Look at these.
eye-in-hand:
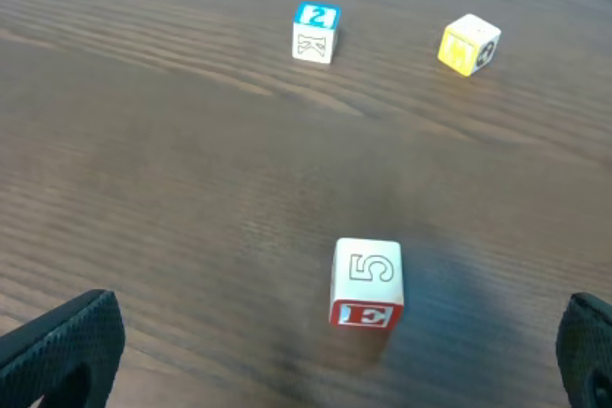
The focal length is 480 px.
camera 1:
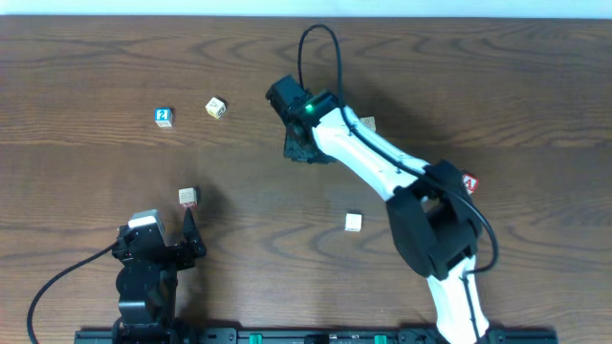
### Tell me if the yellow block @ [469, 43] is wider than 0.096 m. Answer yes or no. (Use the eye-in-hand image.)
No

